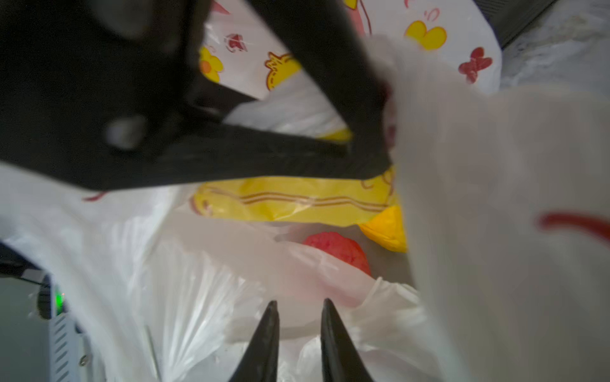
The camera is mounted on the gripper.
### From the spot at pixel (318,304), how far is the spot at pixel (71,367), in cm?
Approximately 31.7 cm.

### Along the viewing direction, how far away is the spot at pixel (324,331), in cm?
Approximately 8.4 cm.

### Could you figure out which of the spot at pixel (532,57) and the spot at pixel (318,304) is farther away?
The spot at pixel (532,57).

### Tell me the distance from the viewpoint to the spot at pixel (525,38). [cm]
Approximately 27.4 cm.

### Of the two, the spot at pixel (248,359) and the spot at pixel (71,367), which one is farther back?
The spot at pixel (71,367).

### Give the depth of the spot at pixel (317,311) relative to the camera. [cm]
Approximately 17.6 cm.

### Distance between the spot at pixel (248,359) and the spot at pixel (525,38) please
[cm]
Approximately 43.5 cm.

